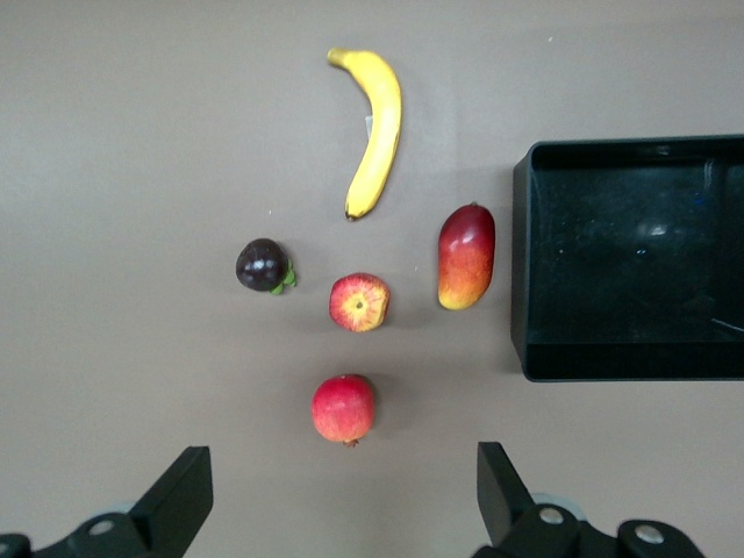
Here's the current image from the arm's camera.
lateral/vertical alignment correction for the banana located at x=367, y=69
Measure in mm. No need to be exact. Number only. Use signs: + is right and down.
(2, -263)
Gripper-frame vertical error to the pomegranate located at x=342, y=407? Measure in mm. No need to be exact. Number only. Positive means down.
110
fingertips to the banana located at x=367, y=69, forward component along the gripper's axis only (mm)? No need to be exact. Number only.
338
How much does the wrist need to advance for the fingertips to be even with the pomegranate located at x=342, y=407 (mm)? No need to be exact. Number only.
344
